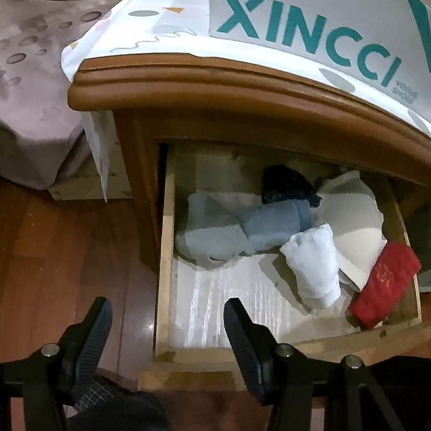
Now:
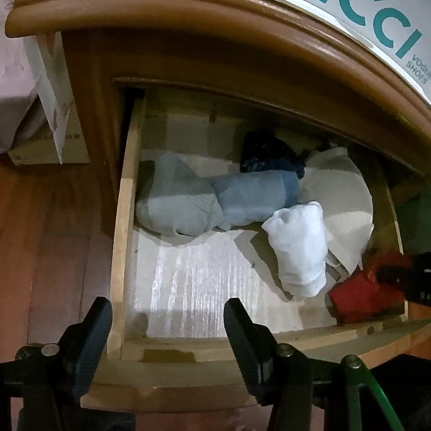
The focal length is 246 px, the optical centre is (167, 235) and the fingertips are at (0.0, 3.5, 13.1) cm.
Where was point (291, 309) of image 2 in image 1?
[311, 321]
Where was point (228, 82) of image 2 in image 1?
[242, 135]
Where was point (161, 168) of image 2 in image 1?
[193, 205]
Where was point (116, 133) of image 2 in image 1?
[155, 177]
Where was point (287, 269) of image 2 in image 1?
[304, 285]
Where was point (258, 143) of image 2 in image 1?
[275, 177]
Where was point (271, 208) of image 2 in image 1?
[288, 234]
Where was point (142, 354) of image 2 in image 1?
[178, 363]
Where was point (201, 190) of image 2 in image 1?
[228, 222]
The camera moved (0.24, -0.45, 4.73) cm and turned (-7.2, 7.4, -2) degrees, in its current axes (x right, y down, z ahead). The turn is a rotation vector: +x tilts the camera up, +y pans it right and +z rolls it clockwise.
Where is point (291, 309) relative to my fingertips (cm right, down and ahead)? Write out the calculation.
Match in image 1: (311, 321)
Lens distortion: too large to triangulate
Depth by eye ~ 24.8 cm
Right of the camera ~ 14.3 cm
Down from the camera ~ 8.6 cm
From the fingertips = (right, down, depth) - fingertips = (14.3, 8.6, 24.8) - (0.0, 3.5, 13.1) = (14.3, 5.1, 11.7) cm
Would the fingertips close on that exact spot? no
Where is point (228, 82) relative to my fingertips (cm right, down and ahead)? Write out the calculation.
Match in image 1: (242, 135)
Lens distortion: too large to triangulate
Depth by eye ~ 13.7 cm
Right of the camera ~ 4.1 cm
Down from the camera ~ -10.2 cm
From the fingertips = (right, down, depth) - fingertips = (4.1, -10.2, 13.7) - (0.0, 3.5, 13.1) = (4.1, -13.7, 0.6) cm
Would the fingertips close on that exact spot? no
